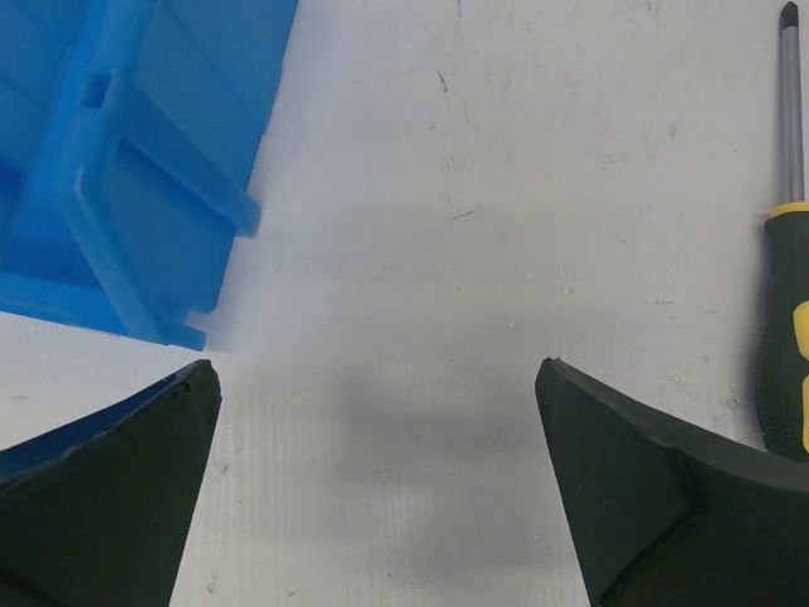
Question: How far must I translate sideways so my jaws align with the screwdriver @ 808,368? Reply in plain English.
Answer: With respect to the gripper tips, the lateral displacement of the screwdriver @ 808,368 is 5.7 inches to the right.

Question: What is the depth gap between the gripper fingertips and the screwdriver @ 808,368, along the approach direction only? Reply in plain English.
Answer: The approach-axis offset between the TCP and the screwdriver @ 808,368 is 0.8 inches.

